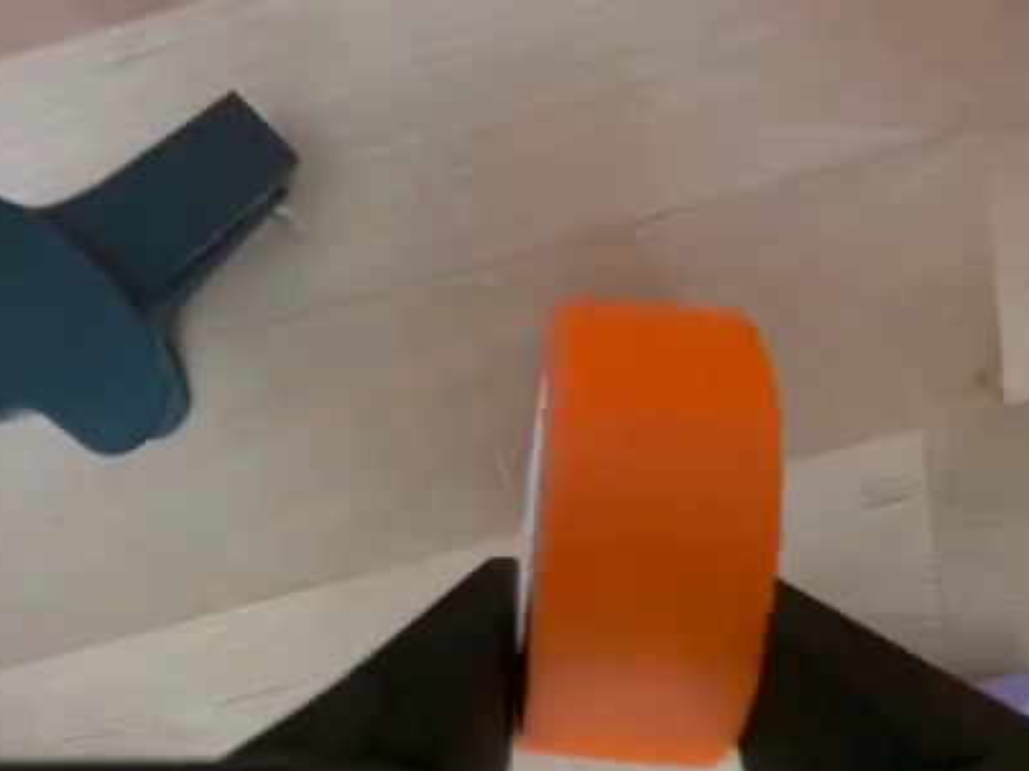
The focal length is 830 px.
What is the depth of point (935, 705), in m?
0.067
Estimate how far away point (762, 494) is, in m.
0.081
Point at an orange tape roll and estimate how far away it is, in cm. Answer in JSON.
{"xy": [652, 522], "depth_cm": 8.0}
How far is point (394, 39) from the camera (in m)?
0.119
